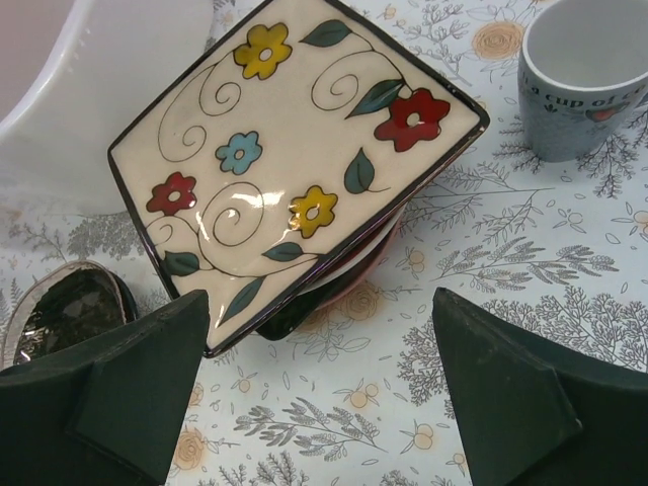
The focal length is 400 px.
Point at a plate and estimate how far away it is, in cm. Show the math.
Pixel: (305, 129)
Edges: (155, 265), (398, 44)
Span in pixels = √((398 − 155)² + (265 − 44)²) = 328 px
Real span ≈ 21.1 cm
Depth = focal length × real span ÷ span in pixels = 400 × 21.1 ÷ 328 = 25.7 cm
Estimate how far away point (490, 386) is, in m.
0.098
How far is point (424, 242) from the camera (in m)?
0.288
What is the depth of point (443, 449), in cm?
24.2
